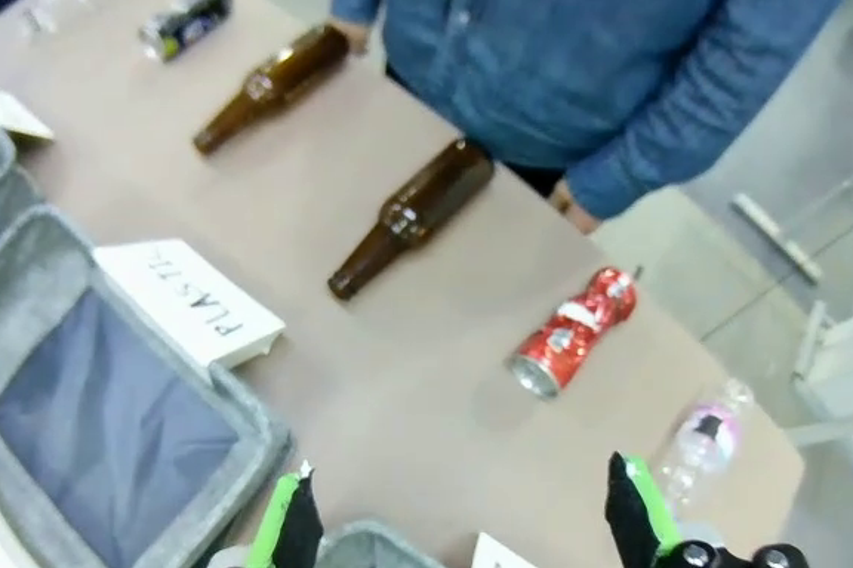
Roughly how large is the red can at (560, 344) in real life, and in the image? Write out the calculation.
Real span ≈ 13.9 cm
Edge pixels: (523, 387), (625, 273)
Apparent span = √((625 - 523)² + (387 - 273)²) = 153 px
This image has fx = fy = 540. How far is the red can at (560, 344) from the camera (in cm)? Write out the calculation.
Depth = focal length · real span / apparent span = 540 · 13.9 / 153 = 49.1 cm
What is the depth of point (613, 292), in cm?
46.2
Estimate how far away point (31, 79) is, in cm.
46.0
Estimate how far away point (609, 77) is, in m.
0.47
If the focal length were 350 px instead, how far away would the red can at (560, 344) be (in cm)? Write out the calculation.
Depth = focal length · real span / apparent span = 350 · 13.9 / 153 = 31.8 cm
